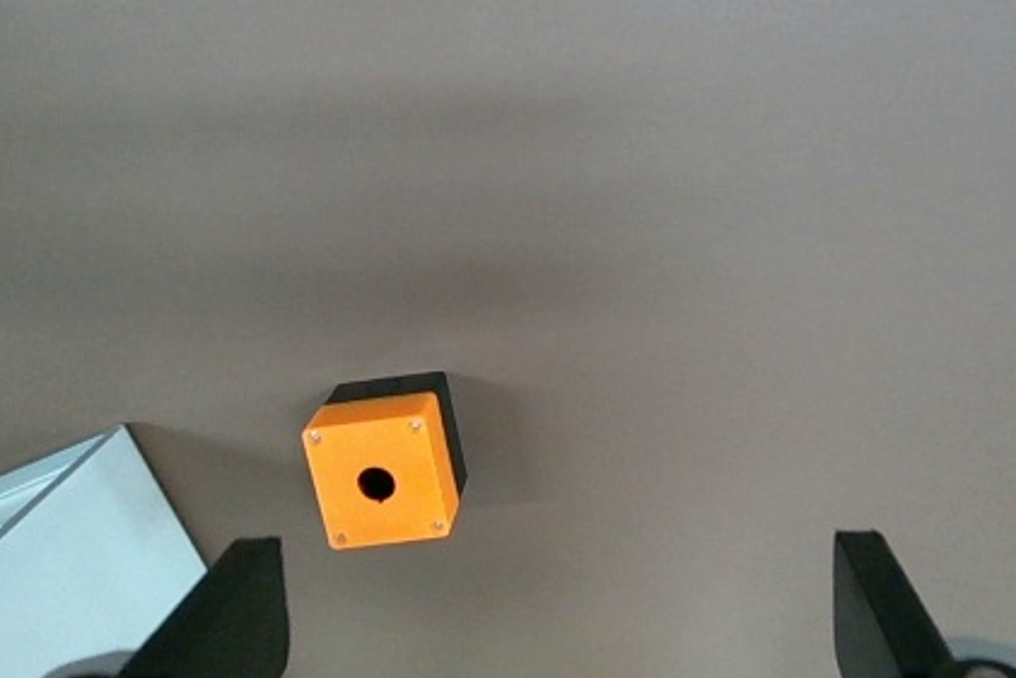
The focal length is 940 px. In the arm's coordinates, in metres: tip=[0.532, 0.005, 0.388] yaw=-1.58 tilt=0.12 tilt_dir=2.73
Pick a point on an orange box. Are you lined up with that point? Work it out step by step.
Orange box: pixel (382, 442)
Spot straight below the gripper: (626, 163)
Gap right in the picture ≈ -0.138 m
Gap up in the picture ≈ -0.149 m
Picture right, in the arm's axes = (cos(yaw), sin(yaw)) = (cos(-1.58), sin(-1.58)) = (-0.009, -1.000)
Picture up, in the arm's axes = (-sin(yaw), cos(yaw)) = (1.000, -0.009)
Move = gap right × picture right + gap up × picture up = -0.138 × (-0.009, -1.000) + (-0.149) × (1.000, -0.009) = (-0.148, 0.139) m
New position = tip + move = (0.532, 0.005) + (-0.148, 0.139) = (0.384, 0.144) m
Length of the move = √((-0.148)² + 0.139²) = 0.203 m
Lined up (within 0.02 m)? 0.203 ≥ 0.02, so no
